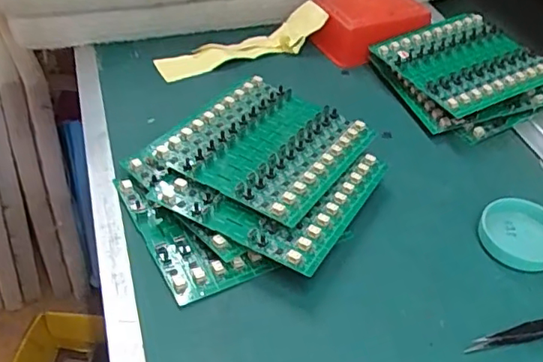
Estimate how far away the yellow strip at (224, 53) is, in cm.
58.7
